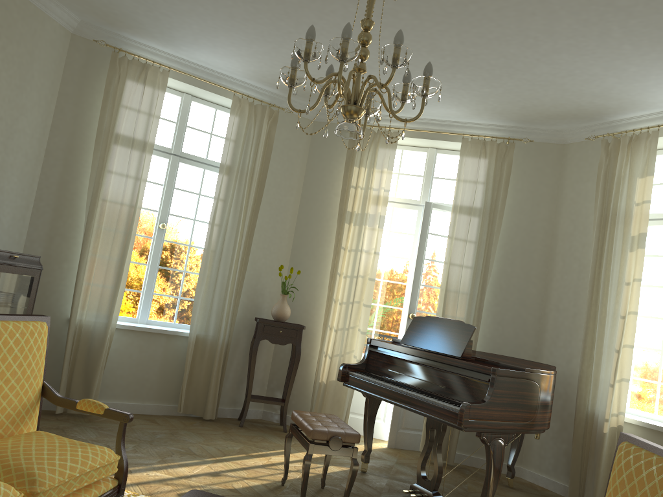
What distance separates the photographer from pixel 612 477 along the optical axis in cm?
217

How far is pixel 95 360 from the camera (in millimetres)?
5265

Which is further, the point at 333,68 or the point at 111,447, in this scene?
the point at 111,447

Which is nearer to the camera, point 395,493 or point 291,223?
point 395,493

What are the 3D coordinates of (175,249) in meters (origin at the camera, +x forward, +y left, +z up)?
(6.25, 1.70, -0.01)

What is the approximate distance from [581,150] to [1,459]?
223 inches

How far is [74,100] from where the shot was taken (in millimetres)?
5415

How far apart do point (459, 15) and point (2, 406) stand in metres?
3.75

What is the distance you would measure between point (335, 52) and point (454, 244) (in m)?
4.02

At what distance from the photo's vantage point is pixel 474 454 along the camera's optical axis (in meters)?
5.92

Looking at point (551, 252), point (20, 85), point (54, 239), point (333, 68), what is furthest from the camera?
point (551, 252)

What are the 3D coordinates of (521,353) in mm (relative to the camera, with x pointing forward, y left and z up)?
(5952, -1970, -1084)

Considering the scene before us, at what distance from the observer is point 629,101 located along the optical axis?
16.7 ft

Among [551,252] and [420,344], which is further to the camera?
[551,252]

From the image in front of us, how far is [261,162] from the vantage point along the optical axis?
6.28 metres

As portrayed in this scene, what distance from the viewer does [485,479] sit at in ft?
12.7

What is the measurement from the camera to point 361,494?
4.40 meters

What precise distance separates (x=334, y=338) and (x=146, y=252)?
2.20m

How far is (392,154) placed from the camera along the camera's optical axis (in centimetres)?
635

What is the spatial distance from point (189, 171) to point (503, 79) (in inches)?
133

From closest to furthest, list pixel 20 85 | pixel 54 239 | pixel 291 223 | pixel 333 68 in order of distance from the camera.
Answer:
1. pixel 333 68
2. pixel 20 85
3. pixel 54 239
4. pixel 291 223

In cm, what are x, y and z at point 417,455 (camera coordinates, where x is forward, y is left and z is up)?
(597, -90, -216)

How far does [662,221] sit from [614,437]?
205 cm
